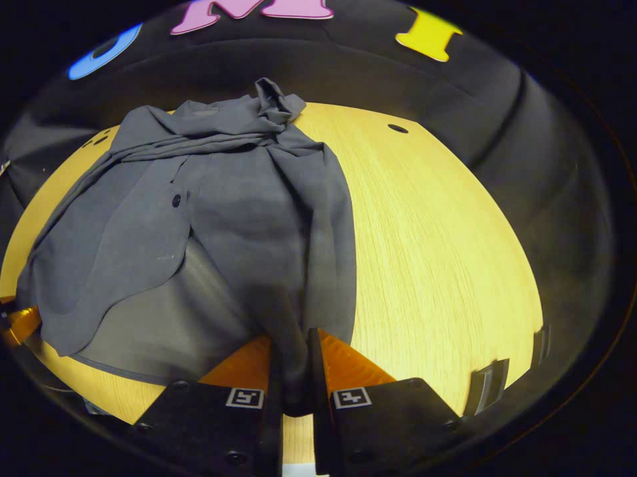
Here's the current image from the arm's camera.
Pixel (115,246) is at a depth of 5.7 inches.
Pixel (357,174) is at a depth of 11.3 inches.
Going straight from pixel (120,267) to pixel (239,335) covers 5.4 inches.
